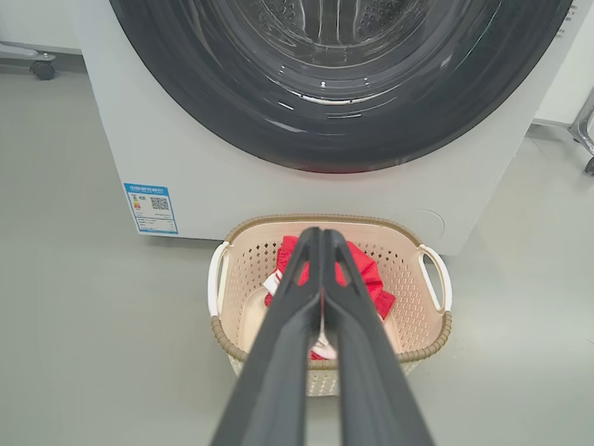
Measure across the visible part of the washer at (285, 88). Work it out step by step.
True size ≈ 56.5 cm
Opposite edges: (93, 88), (547, 88)
Apparent size = 547 - 93 = 454 px
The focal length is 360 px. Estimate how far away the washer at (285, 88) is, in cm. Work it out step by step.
Distance from the camera = focal length × true size / apparent size = 360 × 56.5 / 454 = 44.8 cm
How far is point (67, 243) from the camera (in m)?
0.590
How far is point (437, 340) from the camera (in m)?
0.402
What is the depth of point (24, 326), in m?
0.478
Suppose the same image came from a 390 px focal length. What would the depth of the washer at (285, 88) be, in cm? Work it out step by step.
Distance from the camera = focal length × true size / apparent size = 390 × 56.5 / 454 = 48.5 cm
